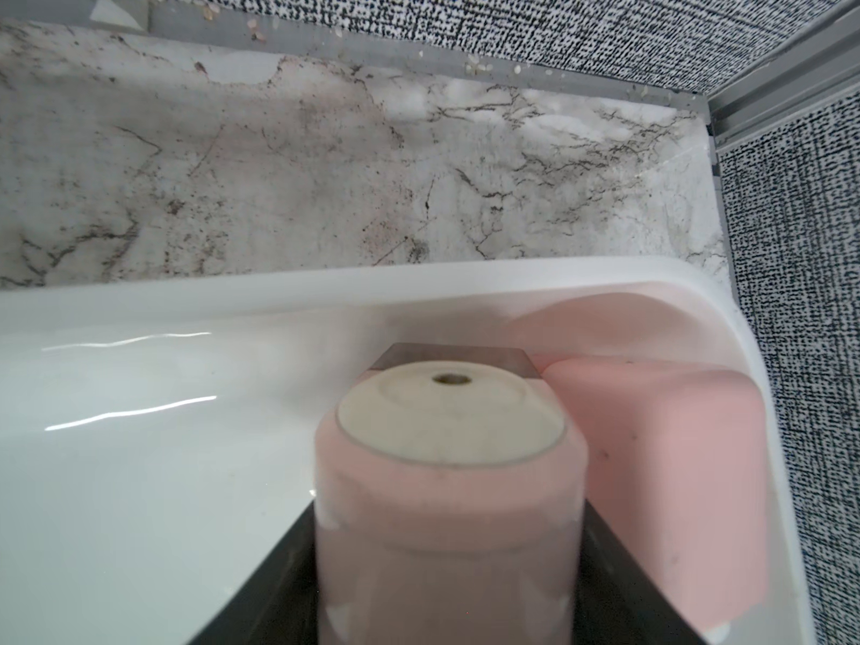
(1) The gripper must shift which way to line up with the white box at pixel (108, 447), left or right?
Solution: left
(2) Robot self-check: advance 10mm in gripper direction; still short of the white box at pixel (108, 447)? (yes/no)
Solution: yes
